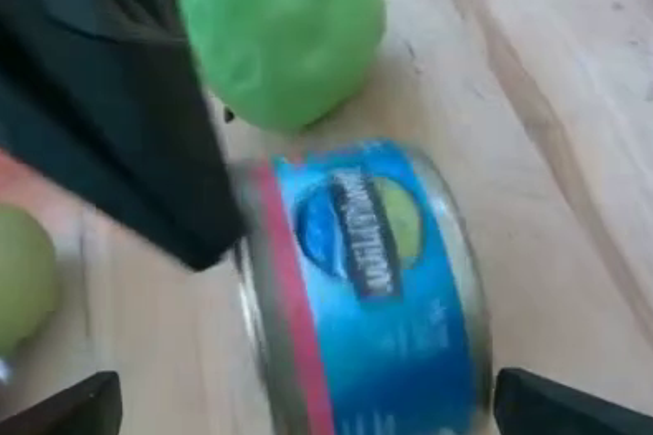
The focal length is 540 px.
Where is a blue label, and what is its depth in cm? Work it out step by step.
Pixel: (369, 306)
Opposite edges: (314, 317), (454, 286)
Size in the image = sqrt((454 - 314)^2 + (317 - 286)^2) = 143 px
Actual size ≈ 2.8 cm
Distance = focal length * actual size / size in the image = 540 * 2.8 / 143 = 10.6 cm
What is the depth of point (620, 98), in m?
0.173
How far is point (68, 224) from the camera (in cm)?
30.4
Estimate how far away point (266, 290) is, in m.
0.103
